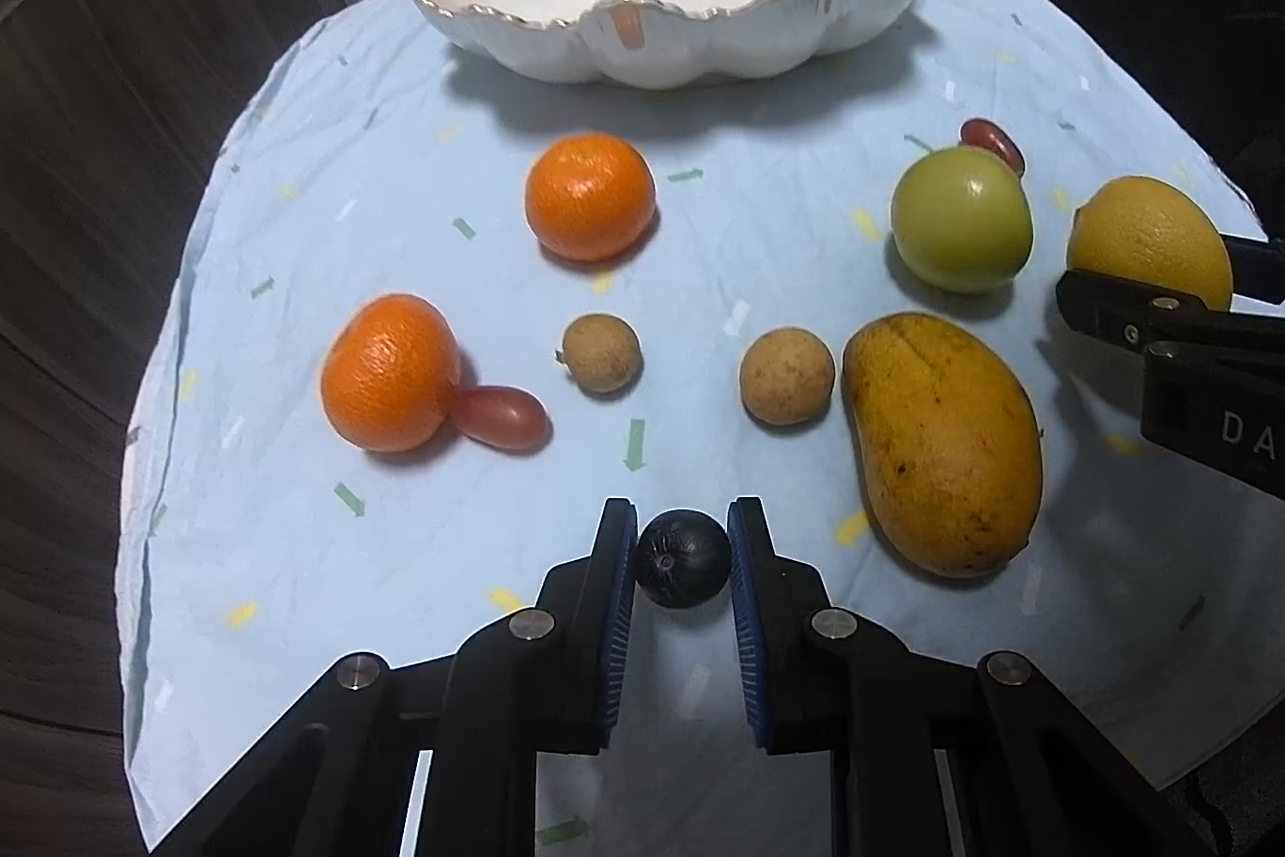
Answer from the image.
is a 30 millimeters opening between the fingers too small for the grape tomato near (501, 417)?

No.

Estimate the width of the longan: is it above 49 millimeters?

No.

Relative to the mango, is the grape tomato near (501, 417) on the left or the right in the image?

left

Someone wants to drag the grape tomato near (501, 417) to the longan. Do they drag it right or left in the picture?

right

